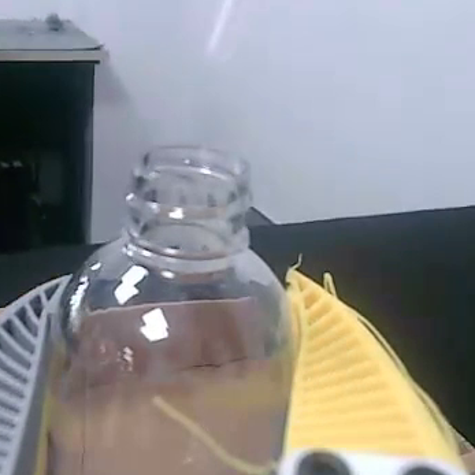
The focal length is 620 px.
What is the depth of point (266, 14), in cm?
143.1
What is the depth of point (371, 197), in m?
1.139
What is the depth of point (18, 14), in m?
1.972
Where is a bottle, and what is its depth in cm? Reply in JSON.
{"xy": [174, 359], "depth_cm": 9.8}
